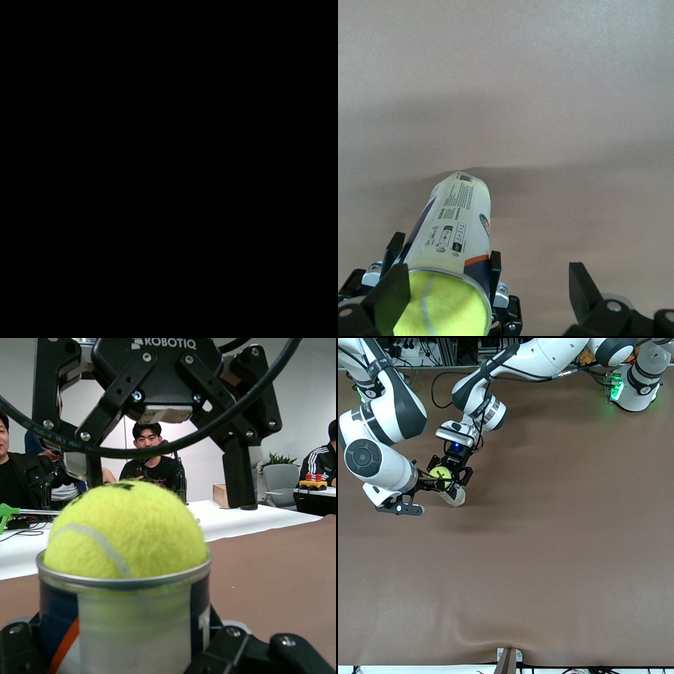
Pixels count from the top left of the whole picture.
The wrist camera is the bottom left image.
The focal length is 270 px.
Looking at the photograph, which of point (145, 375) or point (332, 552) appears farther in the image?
point (332, 552)

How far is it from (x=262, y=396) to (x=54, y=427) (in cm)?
14.0

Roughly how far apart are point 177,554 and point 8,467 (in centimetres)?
149.9

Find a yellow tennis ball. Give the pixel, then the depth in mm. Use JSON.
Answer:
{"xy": [126, 527], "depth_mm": 87}

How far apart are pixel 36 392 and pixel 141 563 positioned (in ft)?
0.428

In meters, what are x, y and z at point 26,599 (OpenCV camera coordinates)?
(-0.259, 0.172, 0.477)

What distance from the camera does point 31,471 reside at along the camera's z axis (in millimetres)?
1393

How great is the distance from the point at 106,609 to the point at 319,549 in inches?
30.37

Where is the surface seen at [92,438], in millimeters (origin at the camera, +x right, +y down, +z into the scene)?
(-46, -40, 162)

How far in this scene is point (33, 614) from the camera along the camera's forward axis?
43.5 cm

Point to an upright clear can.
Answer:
(126, 618)

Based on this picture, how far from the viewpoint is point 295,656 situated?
97mm

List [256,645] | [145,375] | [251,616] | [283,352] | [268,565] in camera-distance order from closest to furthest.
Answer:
[256,645] < [283,352] < [145,375] < [251,616] < [268,565]

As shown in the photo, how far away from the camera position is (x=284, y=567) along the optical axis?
24.18 inches

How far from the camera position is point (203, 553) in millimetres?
101

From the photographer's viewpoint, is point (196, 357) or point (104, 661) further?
point (196, 357)

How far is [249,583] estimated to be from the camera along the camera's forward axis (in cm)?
54.5

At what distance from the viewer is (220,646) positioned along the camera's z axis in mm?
100

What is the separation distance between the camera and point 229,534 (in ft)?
2.967
